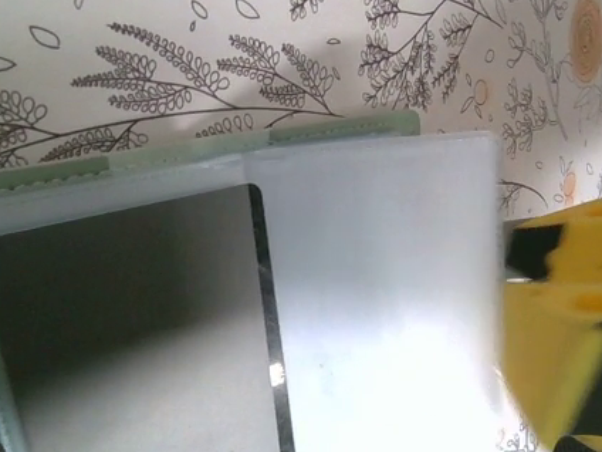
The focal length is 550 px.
**Question:** How far are the dark card at [137, 391] and the desk at [236, 20] from each other (cm)? Use a full sentence.
**Answer:** From the dark card at [137, 391] to the desk at [236, 20] it is 8.3 cm.

**Question:** Is the desk at [236, 20] in front of the dark card at [137, 391], as seen from the camera? Yes or no?
**Answer:** no

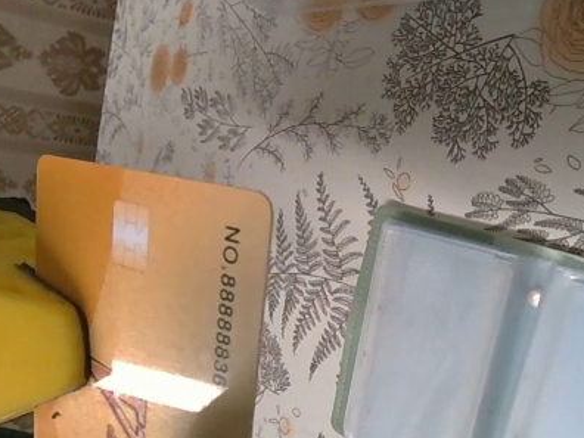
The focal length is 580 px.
**Question:** How far are the credit card at [154, 291] and the spot at pixel [260, 304] from each other (cm)? Use a full sentence.
**Answer:** From the credit card at [154, 291] to the spot at pixel [260, 304] it is 2.0 cm.

**Question:** Is the spot at pixel [151, 332] in front of the spot at pixel [432, 317], as seen from the camera? Yes or no?
**Answer:** yes

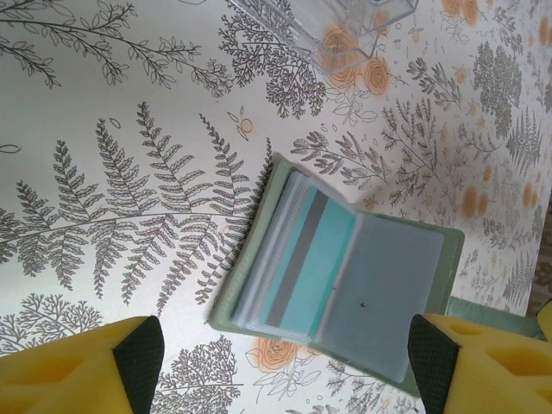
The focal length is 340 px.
**Question:** How far are the teal credit card at [321, 259] and the sage-green wallet at [405, 259] from each other (cm)? Use a full sentence.
**Answer:** From the teal credit card at [321, 259] to the sage-green wallet at [405, 259] it is 5.4 cm.

**Question:** Is the spot at pixel [383, 278] in front of the spot at pixel [446, 110], as seen from the camera? Yes or no?
**Answer:** yes

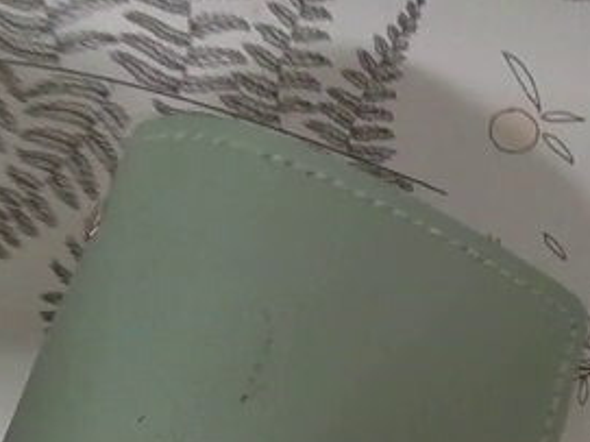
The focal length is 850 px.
**Question:** How far are the spot at pixel [271, 253] and the spot at pixel [83, 31] from each other (cm)? Use a full sentence.
**Answer:** From the spot at pixel [271, 253] to the spot at pixel [83, 31] it is 8.3 cm.

**Question:** Is the spot at pixel [140, 164] in front of the spot at pixel [83, 31], as seen from the camera? Yes or no?
**Answer:** yes

